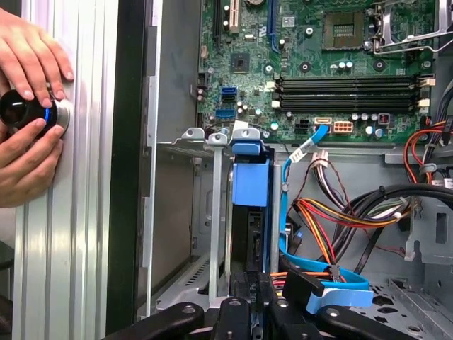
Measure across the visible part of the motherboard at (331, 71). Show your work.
Real size ~ 24.7 cm
Endpoints: (199, 71), (433, 71)
Size in the image = 433 - 199 = 234 px
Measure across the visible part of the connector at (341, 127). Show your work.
Real size ~ 1.9 cm
Endpoints: (333, 127), (352, 127)
Size in the image = 352 - 333 = 19 px
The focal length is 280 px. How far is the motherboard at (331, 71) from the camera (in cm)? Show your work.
Depth = focal length * real size / size in the image = 280 * 24.7 / 234 = 29.6 cm
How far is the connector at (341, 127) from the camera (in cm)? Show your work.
Depth = focal length * real size / size in the image = 280 * 1.9 / 19 = 28.0 cm
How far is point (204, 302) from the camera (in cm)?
20.4
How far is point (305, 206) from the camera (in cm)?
27.1
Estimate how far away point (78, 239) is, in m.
0.379
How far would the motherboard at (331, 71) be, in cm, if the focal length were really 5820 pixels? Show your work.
Depth = focal length * real size / size in the image = 5820 * 24.7 / 234 = 614.3 cm
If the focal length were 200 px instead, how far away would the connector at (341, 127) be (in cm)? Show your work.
Depth = focal length * real size / size in the image = 200 * 1.9 / 19 = 20.0 cm
